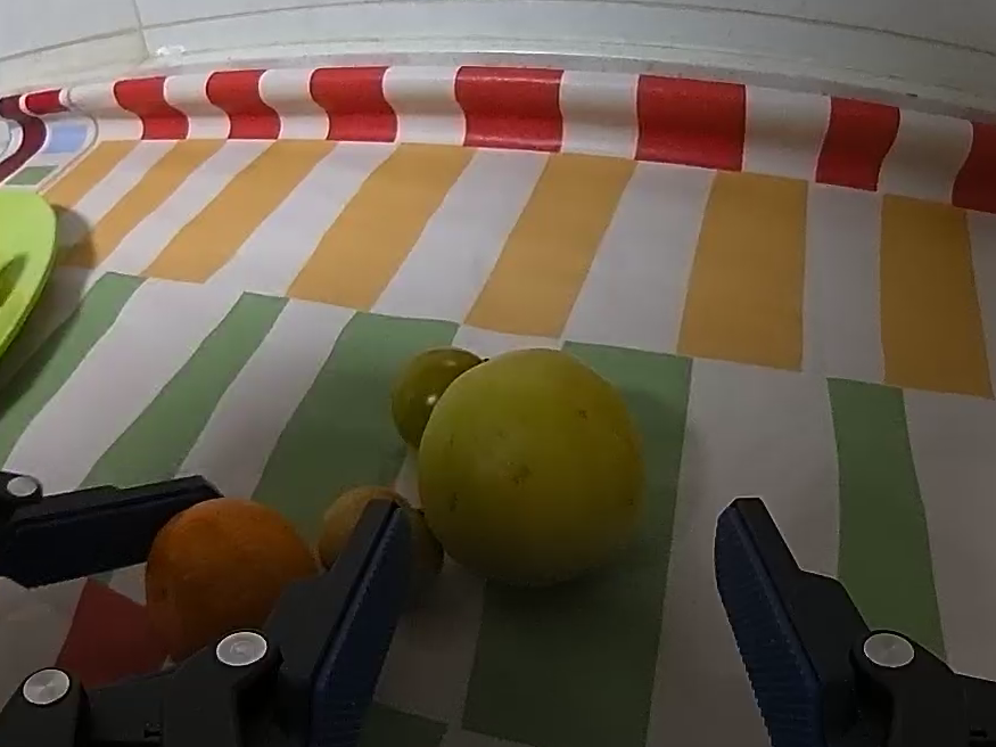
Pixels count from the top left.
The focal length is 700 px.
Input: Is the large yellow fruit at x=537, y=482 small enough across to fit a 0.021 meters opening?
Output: No.
